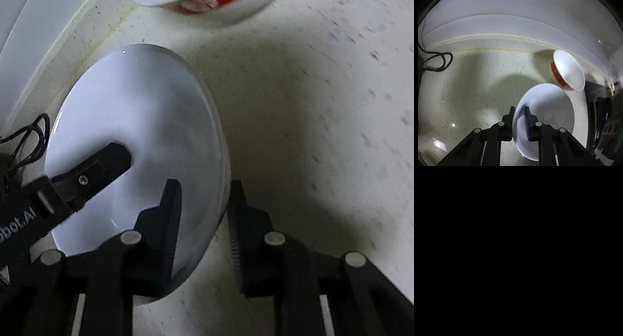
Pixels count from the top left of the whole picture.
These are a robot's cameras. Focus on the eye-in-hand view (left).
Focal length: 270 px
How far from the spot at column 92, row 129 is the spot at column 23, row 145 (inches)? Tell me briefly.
roughly 12.3 in
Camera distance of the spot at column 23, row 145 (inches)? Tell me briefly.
About 14.2 in.
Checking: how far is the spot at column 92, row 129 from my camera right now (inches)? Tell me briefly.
6.0 in.
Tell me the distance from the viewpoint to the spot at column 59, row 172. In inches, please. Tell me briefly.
5.8 in or so.
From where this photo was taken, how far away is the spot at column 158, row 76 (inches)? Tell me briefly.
Estimated at 5.1 in.
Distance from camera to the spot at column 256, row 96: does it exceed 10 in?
No.
